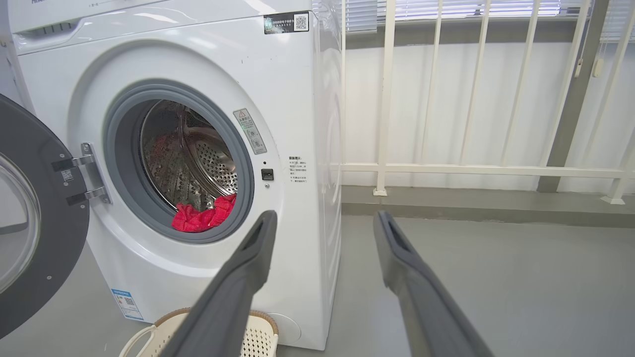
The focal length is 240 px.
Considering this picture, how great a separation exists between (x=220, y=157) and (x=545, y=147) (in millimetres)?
1462

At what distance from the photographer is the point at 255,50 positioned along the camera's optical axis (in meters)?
0.355

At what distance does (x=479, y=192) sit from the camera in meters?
1.329

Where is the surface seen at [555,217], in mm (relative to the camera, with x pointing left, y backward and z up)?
(-1125, -1088, -90)

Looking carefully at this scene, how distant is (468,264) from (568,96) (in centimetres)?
91.5

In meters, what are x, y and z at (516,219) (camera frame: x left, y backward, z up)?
(-0.971, -1.141, -0.103)

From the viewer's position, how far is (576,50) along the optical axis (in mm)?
926

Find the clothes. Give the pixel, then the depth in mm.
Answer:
(201, 218), 586 mm

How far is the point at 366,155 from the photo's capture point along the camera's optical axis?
143.2 cm

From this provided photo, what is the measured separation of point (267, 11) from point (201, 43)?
114mm

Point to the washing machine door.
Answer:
(56, 237)

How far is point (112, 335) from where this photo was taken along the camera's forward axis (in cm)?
67.2

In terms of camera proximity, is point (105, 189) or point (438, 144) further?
point (438, 144)

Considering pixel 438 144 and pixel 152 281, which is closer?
pixel 152 281

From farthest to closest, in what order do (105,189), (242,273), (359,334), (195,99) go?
(359,334), (105,189), (195,99), (242,273)

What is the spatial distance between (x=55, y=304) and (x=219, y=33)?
1058 millimetres

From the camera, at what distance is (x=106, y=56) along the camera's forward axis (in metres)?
0.409

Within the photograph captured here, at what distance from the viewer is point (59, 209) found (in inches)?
18.08

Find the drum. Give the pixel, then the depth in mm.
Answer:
(198, 158), 878 mm

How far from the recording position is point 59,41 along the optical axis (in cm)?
40.6
